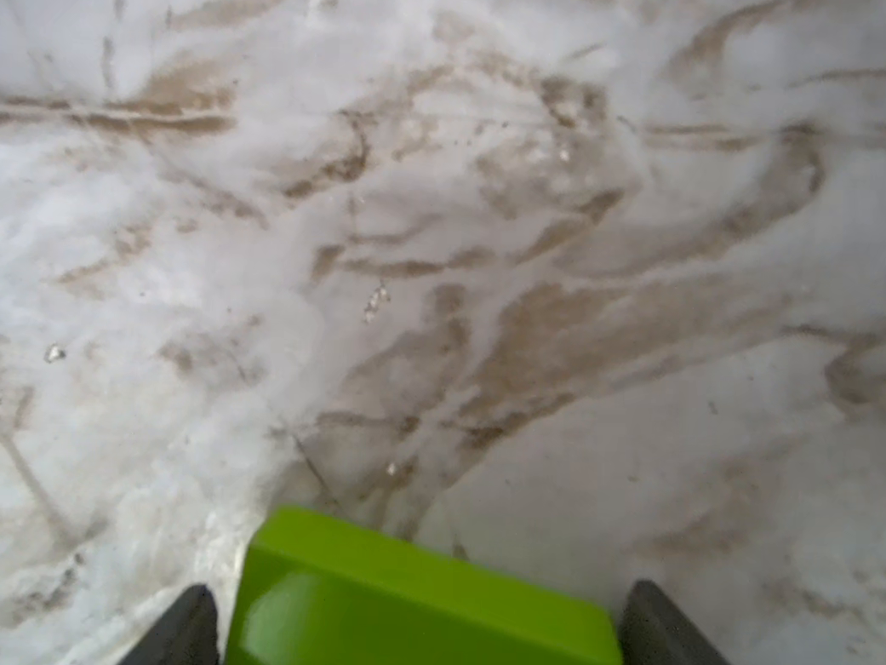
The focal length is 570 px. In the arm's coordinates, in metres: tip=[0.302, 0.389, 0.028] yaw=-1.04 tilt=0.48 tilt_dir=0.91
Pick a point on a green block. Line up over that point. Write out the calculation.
Green block: at (414, 656)
Spot straight below the gripper: (415, 614)
Gap right in the picture ≈ 0.001 m
Gap up in the picture ≈ -0.002 m
Picture right, in the arm's axes = (cos(yaw), sin(yaw)) = (cos(-1.04), sin(-1.04)) = (0.506, -0.862)
Picture up, in the arm's axes = (-sin(yaw), cos(yaw)) = (0.862, 0.506)
Move = gap right × picture right + gap up × picture up = 0.001 × (0.506, -0.862) + (-0.002) × (0.862, 0.506) = (-0.001, -0.002) m
Target = tip + move = (0.302, 0.389) + (-0.001, -0.002) = (0.301, 0.387) m
Distance to move = √((-0.001)² + (-0.002)²) = 0.002 m
Lined up already (within 0.02 m)? 0.002 < 0.02, so yes
